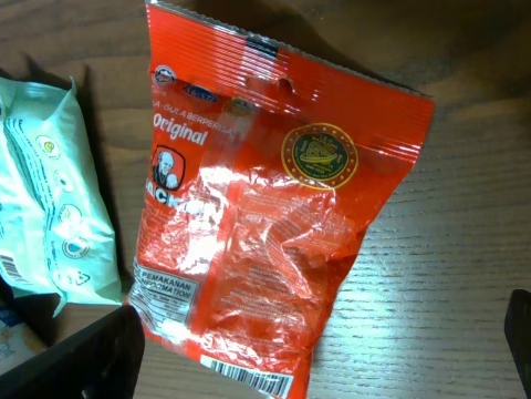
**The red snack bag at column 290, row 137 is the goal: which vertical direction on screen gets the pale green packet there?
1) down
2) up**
2)

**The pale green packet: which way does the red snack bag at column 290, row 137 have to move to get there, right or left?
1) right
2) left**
2)

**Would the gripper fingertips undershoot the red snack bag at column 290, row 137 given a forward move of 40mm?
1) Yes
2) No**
1)

